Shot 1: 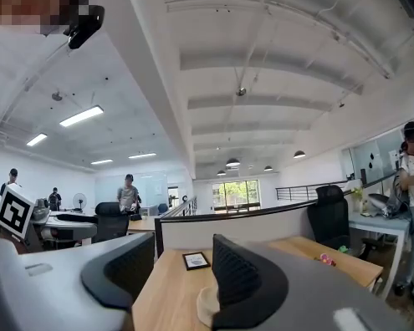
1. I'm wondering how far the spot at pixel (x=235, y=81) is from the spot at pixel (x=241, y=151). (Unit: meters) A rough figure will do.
4.4 m
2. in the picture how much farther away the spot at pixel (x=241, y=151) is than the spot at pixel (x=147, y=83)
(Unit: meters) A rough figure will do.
6.1 m
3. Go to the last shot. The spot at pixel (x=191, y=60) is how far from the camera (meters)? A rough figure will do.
2.1 m
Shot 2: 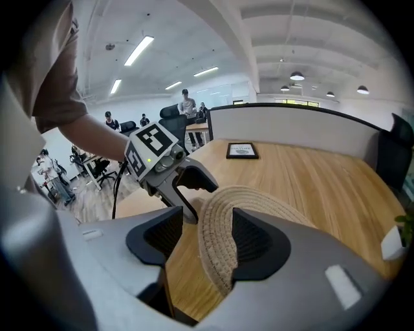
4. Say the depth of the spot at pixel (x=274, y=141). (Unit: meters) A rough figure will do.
0.6 m
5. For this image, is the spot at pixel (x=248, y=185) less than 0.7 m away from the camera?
Yep
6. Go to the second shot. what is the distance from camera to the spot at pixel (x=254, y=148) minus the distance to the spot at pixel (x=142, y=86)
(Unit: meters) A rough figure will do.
-3.6 m
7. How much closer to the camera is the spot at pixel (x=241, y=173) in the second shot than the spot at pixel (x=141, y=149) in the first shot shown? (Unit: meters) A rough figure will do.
5.3 m
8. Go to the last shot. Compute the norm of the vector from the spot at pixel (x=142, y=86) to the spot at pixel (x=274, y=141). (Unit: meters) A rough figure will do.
6.9 m
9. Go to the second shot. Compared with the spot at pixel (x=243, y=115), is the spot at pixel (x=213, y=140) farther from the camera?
Yep
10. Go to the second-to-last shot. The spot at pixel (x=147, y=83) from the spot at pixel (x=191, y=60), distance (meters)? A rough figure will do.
1.8 m
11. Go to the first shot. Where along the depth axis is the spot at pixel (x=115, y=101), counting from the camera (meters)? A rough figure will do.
2.7 m
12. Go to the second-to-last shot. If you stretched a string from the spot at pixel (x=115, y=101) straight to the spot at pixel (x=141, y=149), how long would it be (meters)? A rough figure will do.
3.2 m
